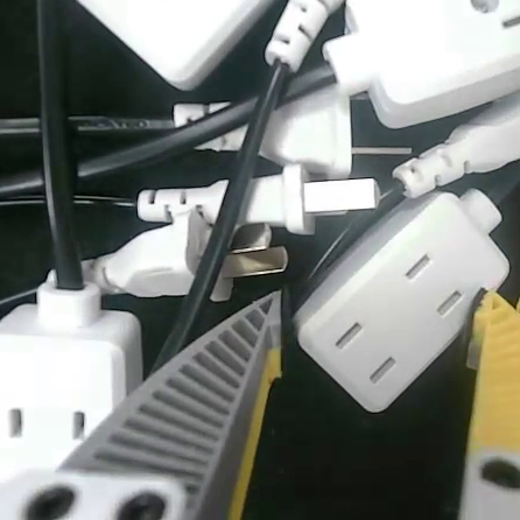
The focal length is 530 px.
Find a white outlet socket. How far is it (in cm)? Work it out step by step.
Location: (398, 309)
Edge pixels: (324, 371), (490, 204)
Size in the image = √((490 - 324)² + (371 - 204)²) = 235 px
Actual size ≈ 5.3 cm
Distance from the camera = focal length × actual size / size in the image = 530 × 5.3 / 235 = 12.0 cm
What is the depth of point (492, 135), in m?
0.113
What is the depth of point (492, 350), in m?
0.103
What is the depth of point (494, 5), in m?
0.104
